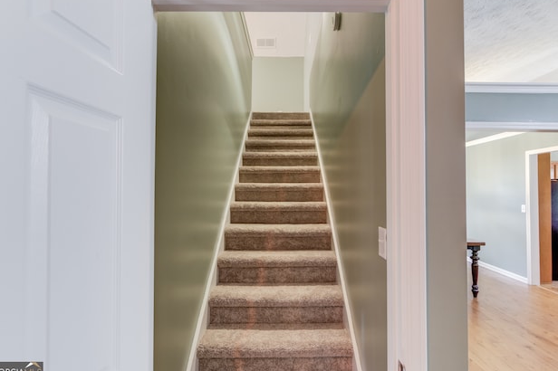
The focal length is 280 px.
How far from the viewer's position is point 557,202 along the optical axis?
519 centimetres

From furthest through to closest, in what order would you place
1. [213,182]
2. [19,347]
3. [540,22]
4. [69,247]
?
1. [540,22]
2. [213,182]
3. [69,247]
4. [19,347]

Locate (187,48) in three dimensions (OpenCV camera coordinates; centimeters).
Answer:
(-46, -70, 144)

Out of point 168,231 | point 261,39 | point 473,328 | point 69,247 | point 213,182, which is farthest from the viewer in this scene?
point 261,39

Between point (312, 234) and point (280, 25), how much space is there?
13.5ft

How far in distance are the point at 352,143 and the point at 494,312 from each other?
349cm

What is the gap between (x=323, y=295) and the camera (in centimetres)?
182

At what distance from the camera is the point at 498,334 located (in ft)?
9.77

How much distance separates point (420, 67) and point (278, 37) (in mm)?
5095

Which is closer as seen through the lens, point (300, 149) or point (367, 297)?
point (367, 297)

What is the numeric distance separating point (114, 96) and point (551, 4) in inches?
131

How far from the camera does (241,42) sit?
3427 mm

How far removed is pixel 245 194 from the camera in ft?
9.15

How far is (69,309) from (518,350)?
12.0 feet

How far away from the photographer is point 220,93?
228 cm

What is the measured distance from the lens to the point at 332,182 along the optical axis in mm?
2332

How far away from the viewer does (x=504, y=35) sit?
2.85m

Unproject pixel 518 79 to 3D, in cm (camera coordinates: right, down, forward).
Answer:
(332, -147, 400)

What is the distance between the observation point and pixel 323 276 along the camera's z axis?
6.70ft

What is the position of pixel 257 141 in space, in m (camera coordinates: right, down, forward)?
(-0.26, -0.54, 3.51)

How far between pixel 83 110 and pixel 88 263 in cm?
29

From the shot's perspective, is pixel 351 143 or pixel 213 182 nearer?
pixel 351 143
